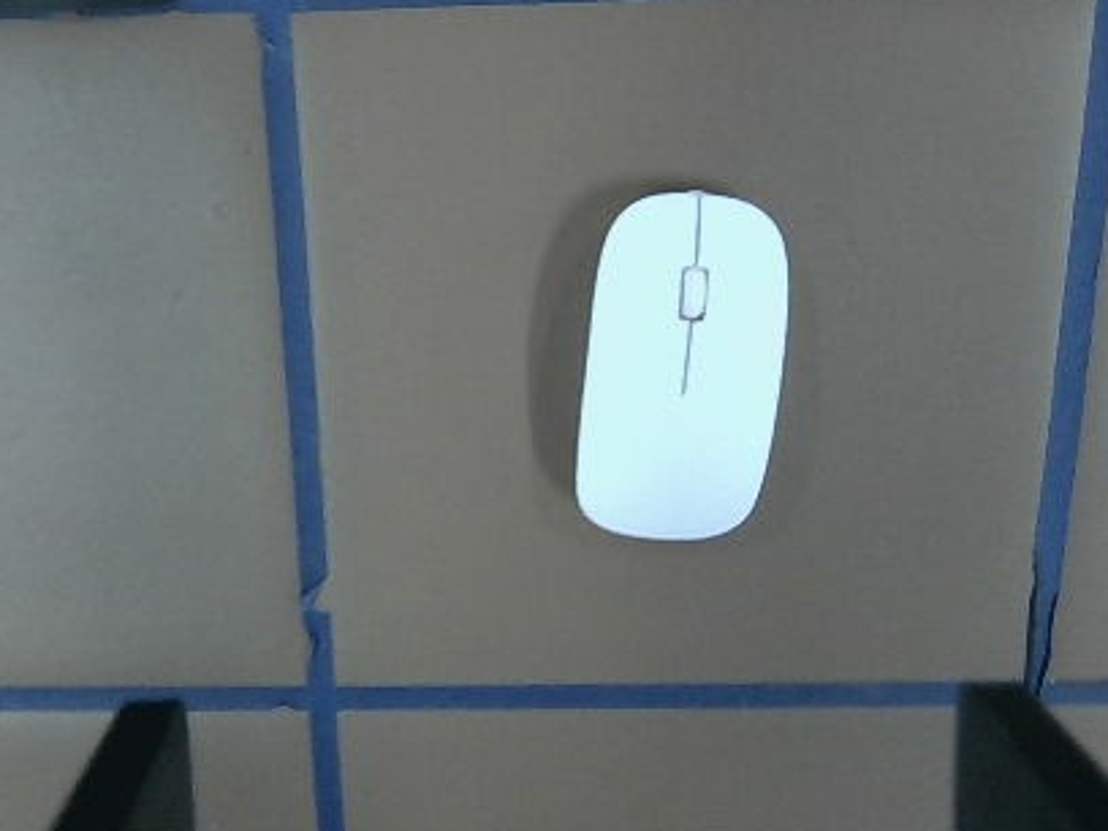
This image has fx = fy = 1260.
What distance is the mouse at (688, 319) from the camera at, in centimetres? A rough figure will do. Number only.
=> 38
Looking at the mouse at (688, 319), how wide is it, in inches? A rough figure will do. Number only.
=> 2
